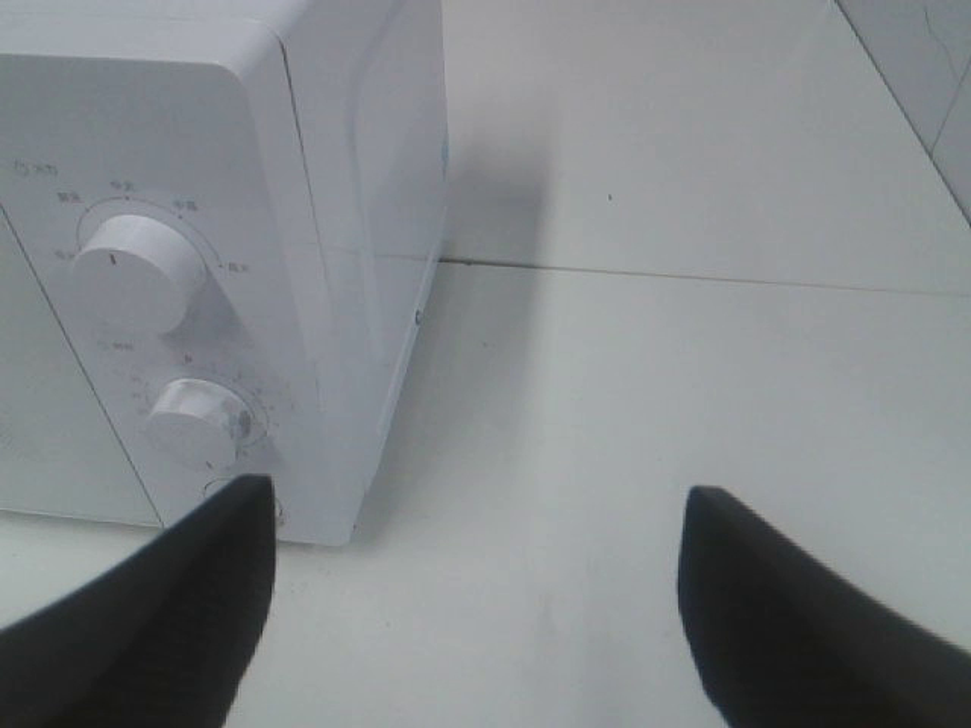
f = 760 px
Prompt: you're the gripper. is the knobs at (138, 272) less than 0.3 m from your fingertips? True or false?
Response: True

